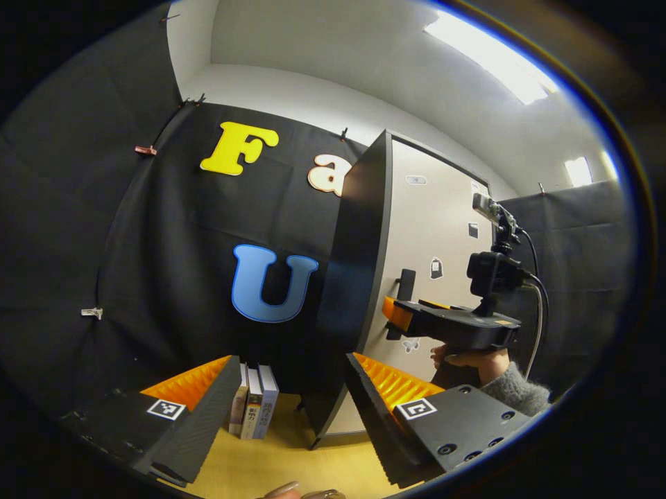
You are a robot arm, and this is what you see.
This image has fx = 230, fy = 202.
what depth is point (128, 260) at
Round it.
0.54 meters.

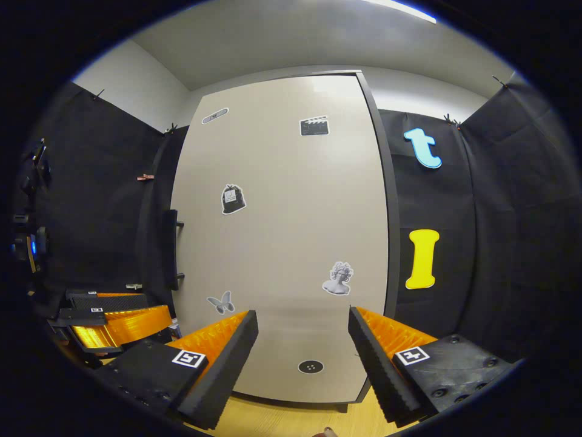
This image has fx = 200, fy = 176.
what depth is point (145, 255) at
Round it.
0.90 meters.

